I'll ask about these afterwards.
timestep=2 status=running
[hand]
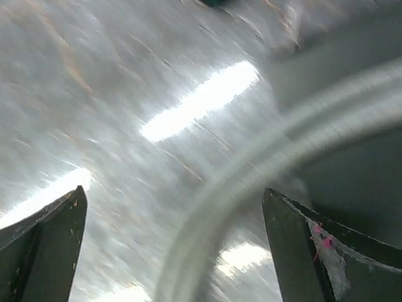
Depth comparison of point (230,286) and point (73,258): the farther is point (230,286).
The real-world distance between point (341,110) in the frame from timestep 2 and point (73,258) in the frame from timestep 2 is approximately twelve centimetres.
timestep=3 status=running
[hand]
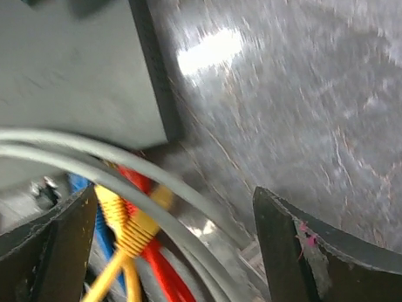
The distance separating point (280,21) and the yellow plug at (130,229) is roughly twelve centimetres.
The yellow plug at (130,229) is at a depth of sixteen centimetres.
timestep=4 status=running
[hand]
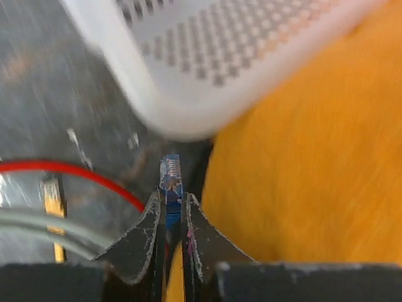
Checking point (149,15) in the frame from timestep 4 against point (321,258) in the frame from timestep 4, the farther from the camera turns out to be point (149,15) in the frame from timestep 4.
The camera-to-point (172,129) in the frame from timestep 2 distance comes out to eighteen centimetres.
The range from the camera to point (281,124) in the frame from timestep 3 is sixteen centimetres.
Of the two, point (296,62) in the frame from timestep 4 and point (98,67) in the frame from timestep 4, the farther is point (98,67) in the frame from timestep 4.
